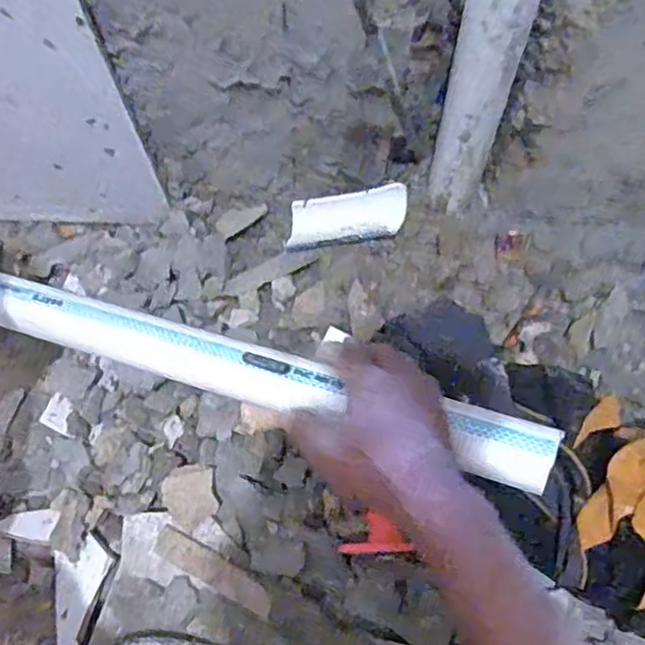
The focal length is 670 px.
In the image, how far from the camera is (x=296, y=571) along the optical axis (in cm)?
53.8

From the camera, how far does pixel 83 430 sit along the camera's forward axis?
0.61 metres

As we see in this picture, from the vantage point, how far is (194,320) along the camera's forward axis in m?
0.66

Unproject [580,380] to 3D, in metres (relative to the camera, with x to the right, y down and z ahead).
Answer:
(0.220, 0.052, 0.585)

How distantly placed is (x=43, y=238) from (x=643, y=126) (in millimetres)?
585

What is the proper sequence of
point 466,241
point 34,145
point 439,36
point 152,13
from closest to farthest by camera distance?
1. point 152,13
2. point 439,36
3. point 34,145
4. point 466,241

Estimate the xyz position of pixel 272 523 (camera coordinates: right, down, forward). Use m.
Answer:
(-0.043, 0.172, 0.550)

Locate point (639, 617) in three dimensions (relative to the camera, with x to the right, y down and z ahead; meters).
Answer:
(0.238, 0.223, 0.491)

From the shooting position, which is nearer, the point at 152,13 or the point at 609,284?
the point at 152,13

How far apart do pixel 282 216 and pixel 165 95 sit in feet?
0.62

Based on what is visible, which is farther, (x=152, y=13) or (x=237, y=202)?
(x=237, y=202)

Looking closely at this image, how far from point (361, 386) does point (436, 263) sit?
0.956 feet

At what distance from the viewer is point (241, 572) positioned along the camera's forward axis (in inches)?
21.44

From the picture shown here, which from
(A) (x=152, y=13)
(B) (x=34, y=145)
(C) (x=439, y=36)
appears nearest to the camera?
(A) (x=152, y=13)

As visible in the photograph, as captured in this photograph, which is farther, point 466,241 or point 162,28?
point 466,241

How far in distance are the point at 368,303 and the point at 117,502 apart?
30.2 centimetres

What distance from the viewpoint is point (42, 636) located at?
57.1 cm

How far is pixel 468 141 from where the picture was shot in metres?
0.59

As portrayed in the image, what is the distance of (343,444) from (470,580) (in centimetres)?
21.3

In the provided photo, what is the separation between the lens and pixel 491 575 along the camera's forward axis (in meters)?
0.52

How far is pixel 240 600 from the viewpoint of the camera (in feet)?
1.77

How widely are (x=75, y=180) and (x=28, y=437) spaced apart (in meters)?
0.26

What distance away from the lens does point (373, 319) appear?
64.8 cm
